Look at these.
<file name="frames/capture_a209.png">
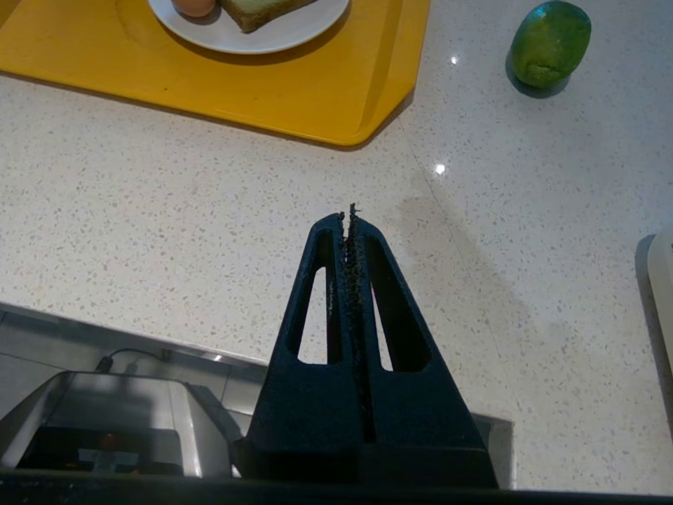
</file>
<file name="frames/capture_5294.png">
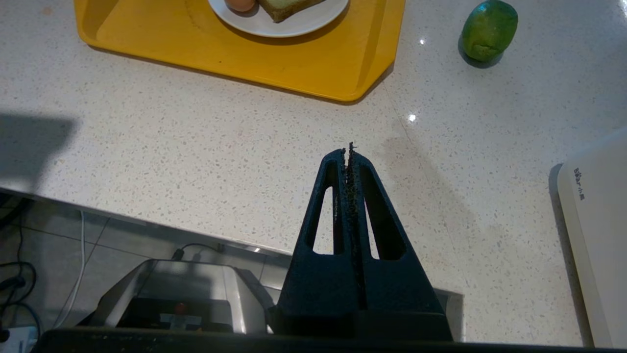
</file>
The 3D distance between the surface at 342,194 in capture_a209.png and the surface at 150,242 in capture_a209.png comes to 15.8 cm.
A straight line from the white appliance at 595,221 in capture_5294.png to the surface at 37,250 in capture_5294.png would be 148.5 cm long.
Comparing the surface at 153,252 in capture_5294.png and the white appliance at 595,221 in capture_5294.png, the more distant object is the surface at 153,252 in capture_5294.png.
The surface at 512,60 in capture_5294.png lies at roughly 42.7 cm from the camera.
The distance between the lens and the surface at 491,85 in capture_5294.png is 40.8 cm.
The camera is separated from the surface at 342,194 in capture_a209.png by 37.3 cm.
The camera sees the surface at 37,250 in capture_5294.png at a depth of 109.1 cm.
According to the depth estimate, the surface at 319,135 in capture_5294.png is 37.0 cm from the camera.
